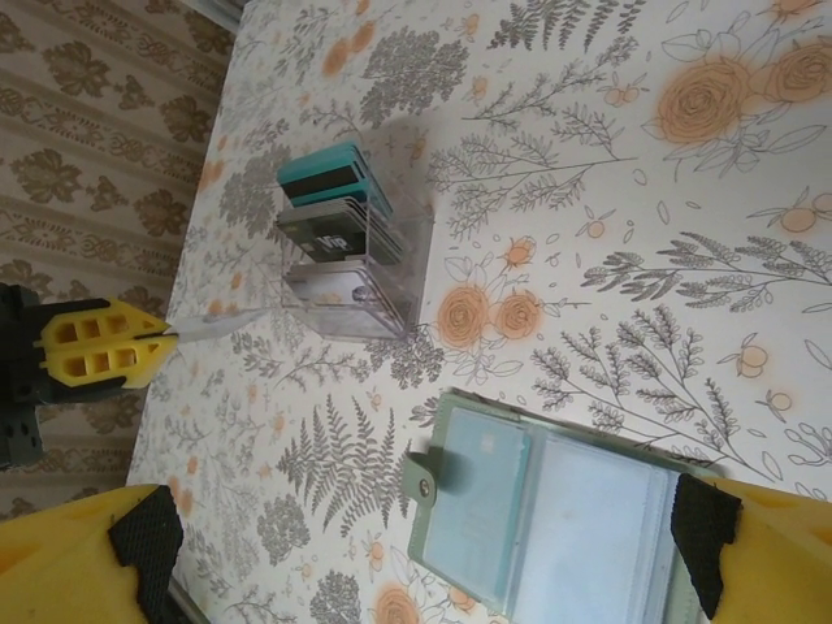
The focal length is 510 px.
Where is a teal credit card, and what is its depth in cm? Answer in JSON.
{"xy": [469, 542], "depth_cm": 28.2}
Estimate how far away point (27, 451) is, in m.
0.254
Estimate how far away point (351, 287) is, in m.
0.338
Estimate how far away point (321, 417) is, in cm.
40.3
